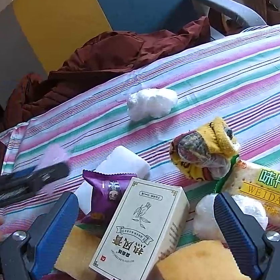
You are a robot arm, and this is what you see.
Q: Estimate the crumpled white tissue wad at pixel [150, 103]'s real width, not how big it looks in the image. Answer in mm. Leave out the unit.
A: 46
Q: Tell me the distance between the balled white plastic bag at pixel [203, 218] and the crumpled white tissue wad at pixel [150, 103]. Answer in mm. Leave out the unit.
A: 174
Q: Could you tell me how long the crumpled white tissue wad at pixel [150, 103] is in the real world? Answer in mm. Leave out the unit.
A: 75
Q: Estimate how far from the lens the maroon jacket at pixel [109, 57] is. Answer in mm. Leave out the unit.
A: 494
